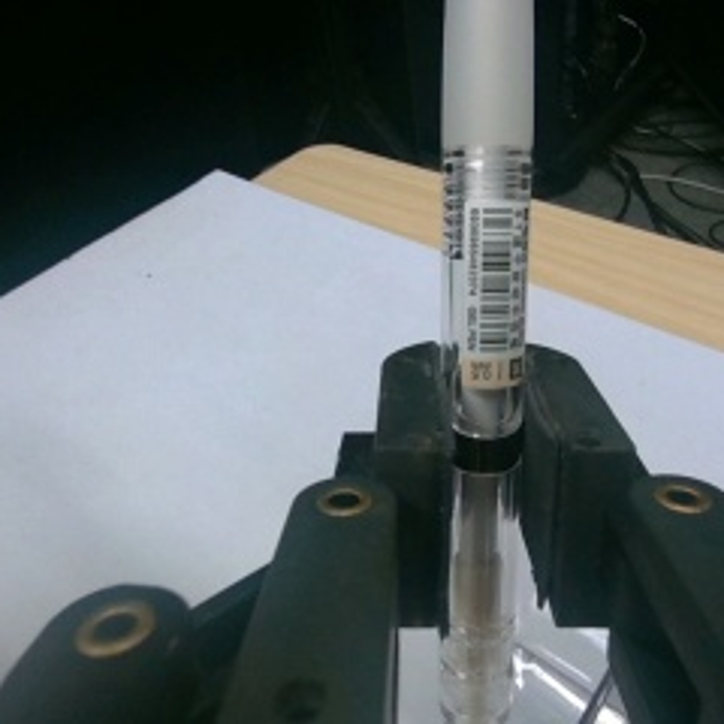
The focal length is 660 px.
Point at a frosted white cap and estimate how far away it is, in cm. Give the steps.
Position in the image: (487, 52)
Edge pixels: (444, 73), (532, 73)
Span in pixels = 532 - 444 = 88 px
True span: about 1.1 cm
Distance = focal length * true span / span in pixels = 660 * 1.1 / 88 = 8.3 cm
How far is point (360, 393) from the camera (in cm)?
28.7
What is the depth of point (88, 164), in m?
0.694
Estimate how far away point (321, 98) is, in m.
1.330
